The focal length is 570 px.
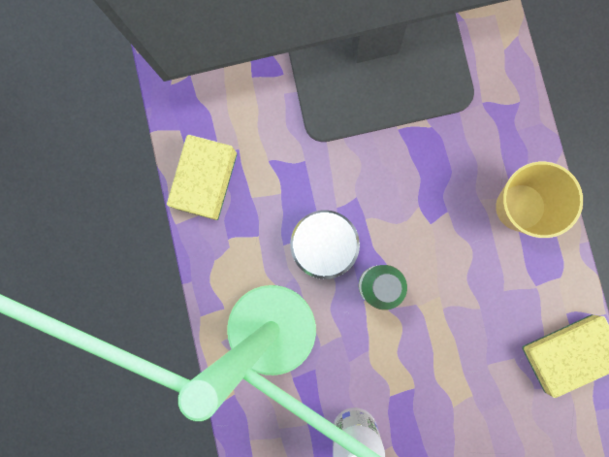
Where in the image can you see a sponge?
(575, 355)

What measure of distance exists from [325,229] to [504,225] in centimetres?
22.7

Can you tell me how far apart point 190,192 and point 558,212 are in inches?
17.44

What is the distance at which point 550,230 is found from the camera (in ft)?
2.179

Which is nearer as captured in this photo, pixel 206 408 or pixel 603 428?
pixel 206 408

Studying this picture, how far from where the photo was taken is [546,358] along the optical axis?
0.677 m

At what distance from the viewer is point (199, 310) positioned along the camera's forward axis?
73.0 cm

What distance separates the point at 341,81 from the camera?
73.5cm

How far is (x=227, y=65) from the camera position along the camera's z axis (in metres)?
0.626

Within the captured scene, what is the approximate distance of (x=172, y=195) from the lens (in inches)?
27.63

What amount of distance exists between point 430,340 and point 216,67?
0.416 meters

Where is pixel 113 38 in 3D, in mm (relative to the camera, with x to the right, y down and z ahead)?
(-597, -595, 1755)

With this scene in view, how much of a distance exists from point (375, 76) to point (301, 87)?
97mm

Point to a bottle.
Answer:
[361, 431]

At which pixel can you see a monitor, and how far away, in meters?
(309, 16), 0.551 meters

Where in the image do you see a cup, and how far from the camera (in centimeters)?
(540,200), 71.7 centimeters

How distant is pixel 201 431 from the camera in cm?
164.9

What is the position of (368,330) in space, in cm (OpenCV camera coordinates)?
(8.0, 12.8, 71.8)

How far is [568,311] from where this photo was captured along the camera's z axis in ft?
2.327
